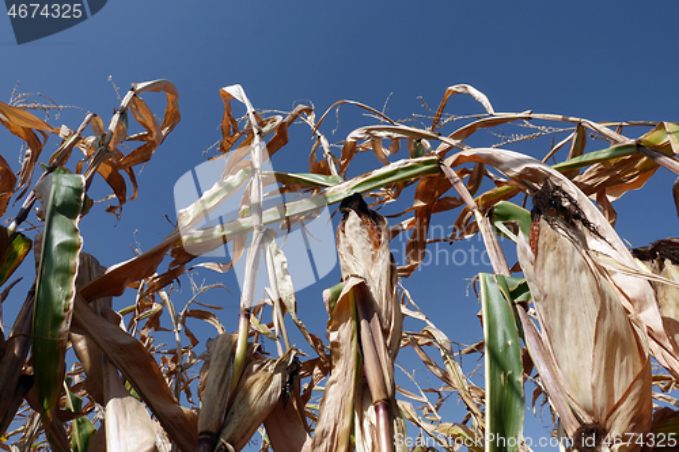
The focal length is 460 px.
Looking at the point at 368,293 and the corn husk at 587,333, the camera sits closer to the corn husk at 587,333.
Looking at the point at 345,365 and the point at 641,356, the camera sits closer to the point at 641,356.
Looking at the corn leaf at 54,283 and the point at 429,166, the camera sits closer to the corn leaf at 54,283.
